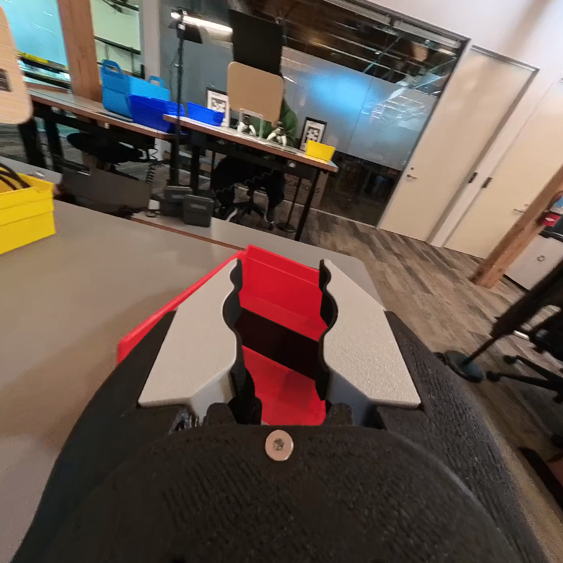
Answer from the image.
Where along the depth axis is the red bin at column 274, row 274, counting from the camera? Reply in plain English.
=> The range from the camera to the red bin at column 274, row 274 is 44 centimetres.
the depth at the spot at column 520, row 22? Reply in plain English.
=> The spot at column 520, row 22 sits 270 centimetres from the camera.
Which one is closer to the lens, the spot at column 464, row 152 or the spot at column 98, row 104, in this image? Reply in plain English.
=> Of the spot at column 464, row 152 and the spot at column 98, row 104, nearest the camera position is the spot at column 98, row 104.
Camera-to-spot at column 85, row 68 range? Reply in plain English.
=> The spot at column 85, row 68 appears at a camera distance of 217 centimetres.
If I'm looking through this camera, how far away is the spot at column 412, row 59? Reply in plain English.
=> The camera sees the spot at column 412, row 59 at a depth of 298 centimetres.
What depth would a depth sensor at the camera report for the spot at column 483, row 426? Reply in plain English.
=> The distance from the camera to the spot at column 483, row 426 is 6 centimetres.
What depth does the camera see the spot at column 381, row 10 at? Reply in plain English.
=> The spot at column 381, row 10 is at a depth of 273 centimetres.
